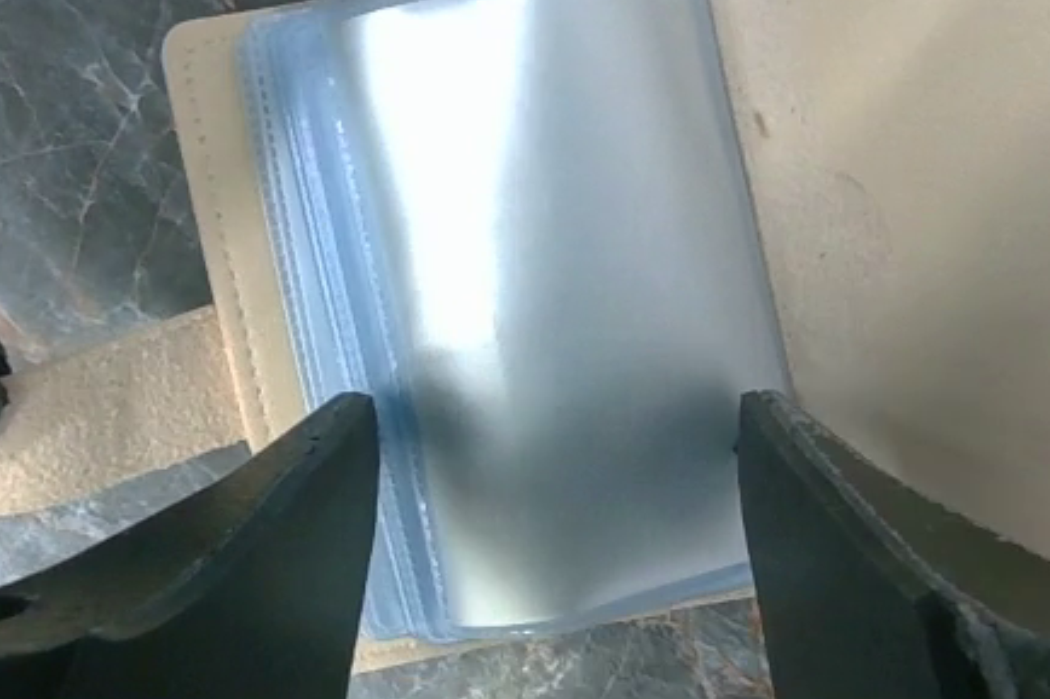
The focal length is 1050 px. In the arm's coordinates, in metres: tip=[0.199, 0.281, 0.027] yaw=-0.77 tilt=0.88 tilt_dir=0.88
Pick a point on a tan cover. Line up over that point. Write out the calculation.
Tan cover: pixel (1031, 37)
Spot straight below the gripper: (560, 414)
Error right in the image ~ 0.067 m
Error up in the image ~ 0.054 m
Image right, in the arm's axes = (cos(yaw), sin(yaw)) = (cos(-0.77), sin(-0.77)) = (0.718, -0.696)
Image up, in the arm's axes = (-sin(yaw), cos(yaw)) = (0.696, 0.718)
Move = error right * image right + error up * image up = 0.067 * (0.718, -0.696) + 0.054 * (0.696, 0.718) = (0.086, -0.008) m
Target = tip + move = (0.199, 0.281) + (0.086, -0.008) = (0.285, 0.273) m
Length of the move = sqrt(0.086**2 + (-0.008)**2) = 0.086 m
Lined up to begin with (within 0.02 m)? 0.086 >= 0.02, so no
